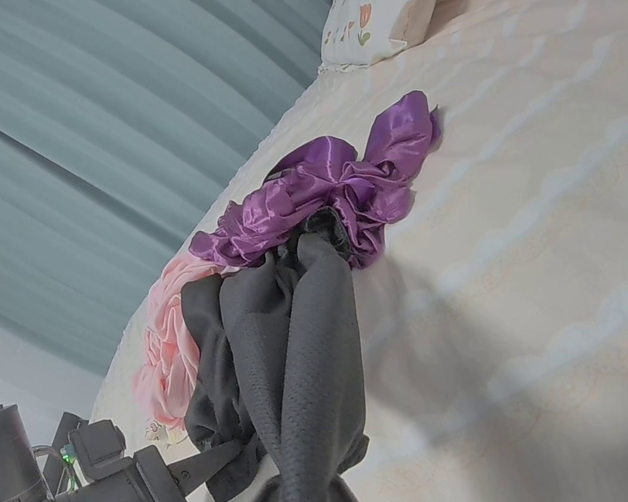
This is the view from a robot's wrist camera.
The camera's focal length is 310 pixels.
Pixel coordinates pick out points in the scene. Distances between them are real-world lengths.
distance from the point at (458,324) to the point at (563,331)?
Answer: The Euclidean distance from the point at (458,324) to the point at (563,331) measures 5.7 cm.
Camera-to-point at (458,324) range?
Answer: The scene depth at the point at (458,324) is 16.1 cm.
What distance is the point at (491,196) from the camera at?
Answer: Seen from the camera, the point at (491,196) lies at a depth of 19.7 cm.
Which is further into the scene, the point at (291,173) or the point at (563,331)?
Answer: Out of the point at (291,173) and the point at (563,331), the one further from the camera is the point at (291,173).
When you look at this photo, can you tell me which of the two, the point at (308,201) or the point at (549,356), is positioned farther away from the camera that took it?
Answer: Of the point at (308,201) and the point at (549,356), the one sitting further away is the point at (308,201).
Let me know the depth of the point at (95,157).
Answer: Seen from the camera, the point at (95,157) lies at a depth of 139.0 cm.
